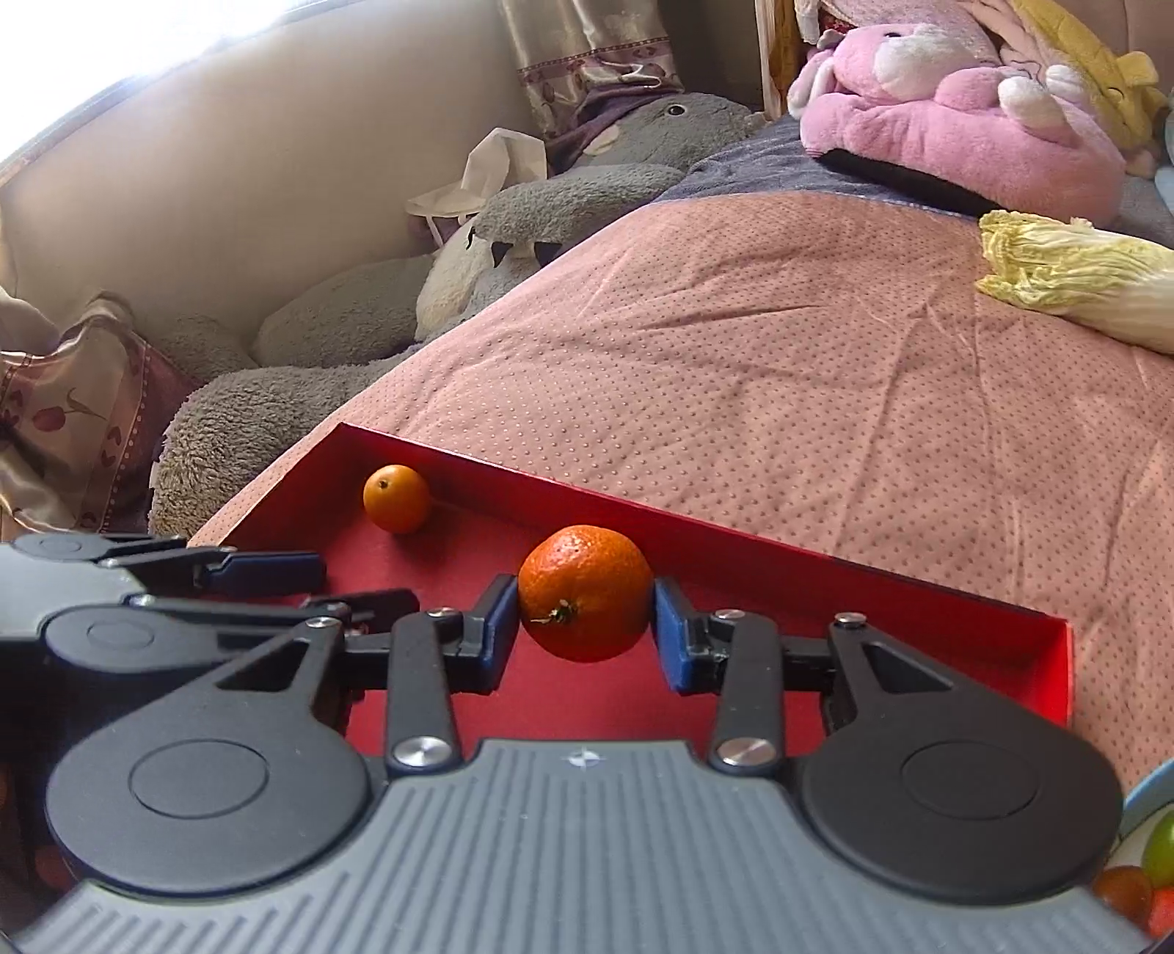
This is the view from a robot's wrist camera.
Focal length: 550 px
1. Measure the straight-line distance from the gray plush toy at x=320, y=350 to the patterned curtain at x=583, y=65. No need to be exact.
Approximately 101 cm
